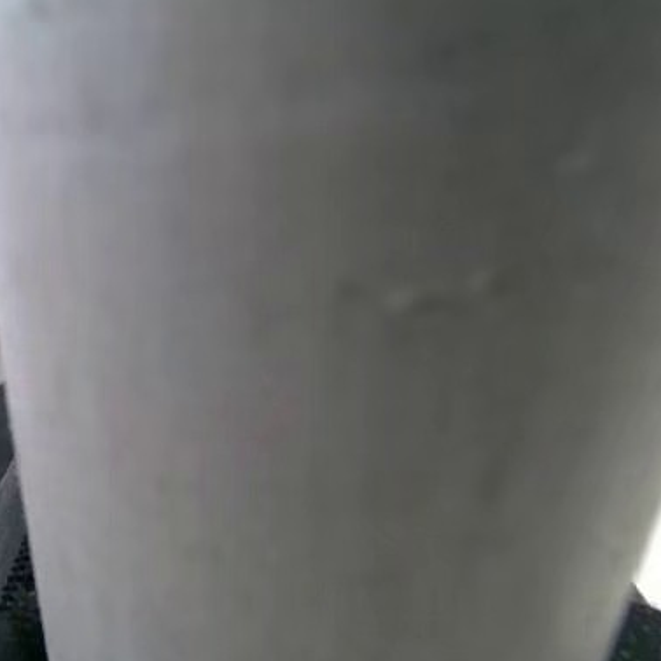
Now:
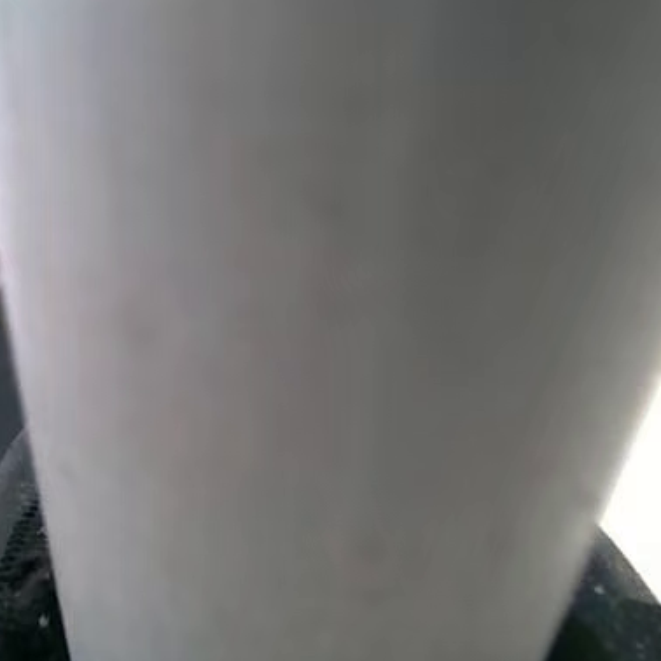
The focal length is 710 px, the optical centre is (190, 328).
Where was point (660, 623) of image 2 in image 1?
on the gripper
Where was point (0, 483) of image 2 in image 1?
on the gripper
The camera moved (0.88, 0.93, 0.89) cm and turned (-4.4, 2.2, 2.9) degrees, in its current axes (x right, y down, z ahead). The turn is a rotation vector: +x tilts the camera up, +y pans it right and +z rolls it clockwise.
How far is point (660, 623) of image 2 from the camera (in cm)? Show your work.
Match in image 1: it moves with the camera, so can't triangulate
Depth by eye ≈ 6.4 cm
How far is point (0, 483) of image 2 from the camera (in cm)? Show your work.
Match in image 1: it moves with the camera, so can't triangulate
Depth by eye ≈ 7.1 cm
